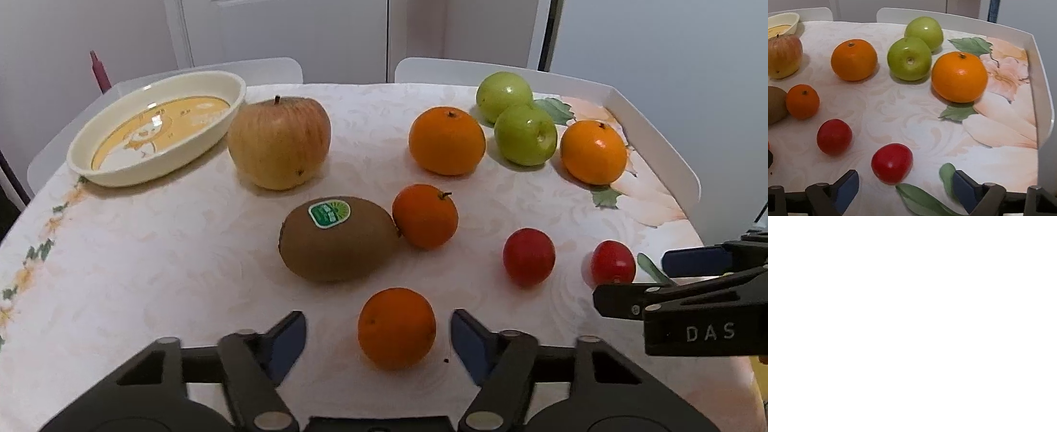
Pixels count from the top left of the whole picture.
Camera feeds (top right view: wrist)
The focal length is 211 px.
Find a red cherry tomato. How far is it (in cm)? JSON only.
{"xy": [892, 158], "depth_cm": 16.0}
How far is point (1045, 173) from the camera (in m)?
0.639
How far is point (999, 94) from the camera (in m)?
0.233
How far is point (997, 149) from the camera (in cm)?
18.4
